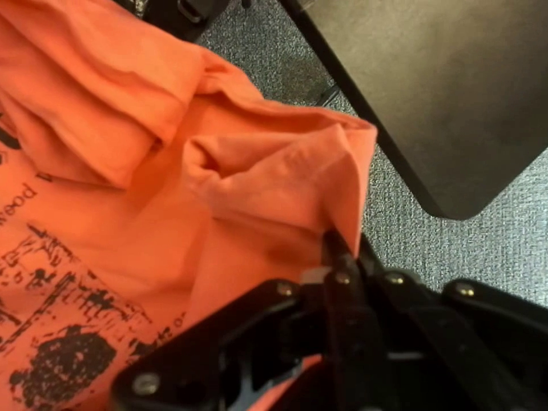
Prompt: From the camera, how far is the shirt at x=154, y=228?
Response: 8.7 inches

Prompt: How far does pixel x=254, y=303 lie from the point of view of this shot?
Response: 4.5 inches

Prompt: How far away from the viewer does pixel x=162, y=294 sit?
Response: 8.8 inches

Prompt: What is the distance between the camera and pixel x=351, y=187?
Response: 6.0 inches

